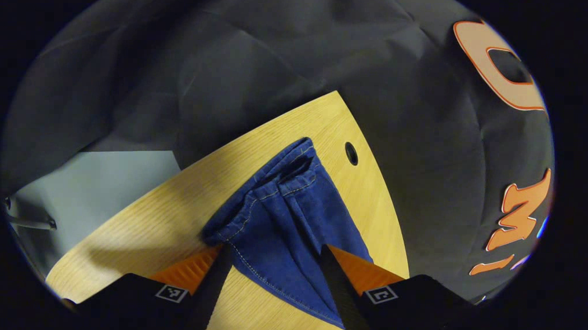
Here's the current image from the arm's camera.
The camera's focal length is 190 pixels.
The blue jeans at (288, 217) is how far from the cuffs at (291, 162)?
84 mm.
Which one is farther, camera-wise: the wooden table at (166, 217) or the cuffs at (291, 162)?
The cuffs.
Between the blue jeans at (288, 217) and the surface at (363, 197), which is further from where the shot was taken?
The surface at (363, 197).
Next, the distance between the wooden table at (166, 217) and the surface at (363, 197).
393 mm.
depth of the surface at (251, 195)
181 mm.
